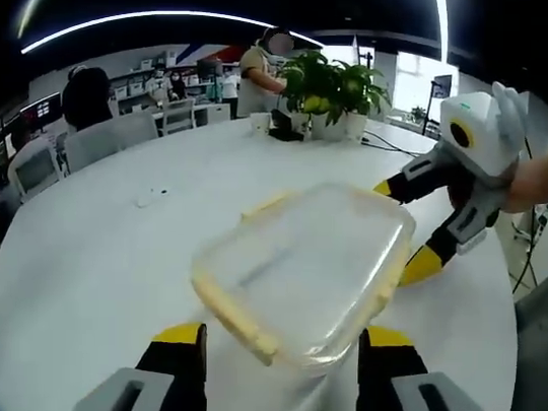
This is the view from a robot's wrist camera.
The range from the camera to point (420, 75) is 321cm.
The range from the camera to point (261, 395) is 10cm.
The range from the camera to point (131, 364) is 11cm.
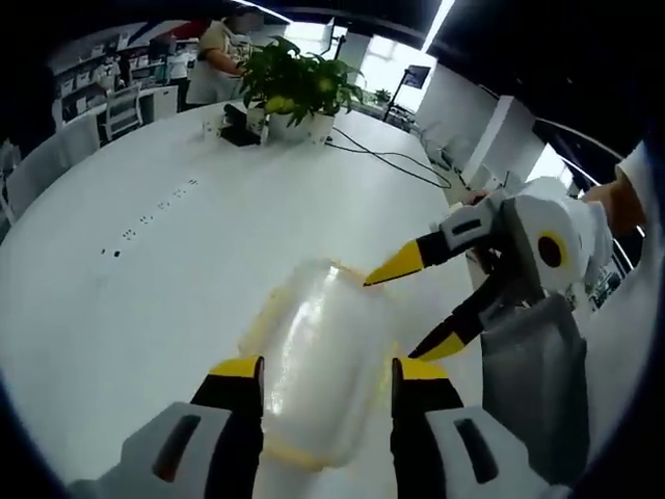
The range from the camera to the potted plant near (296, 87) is 45cm.
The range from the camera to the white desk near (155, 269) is 22cm.
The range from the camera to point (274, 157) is 50cm.
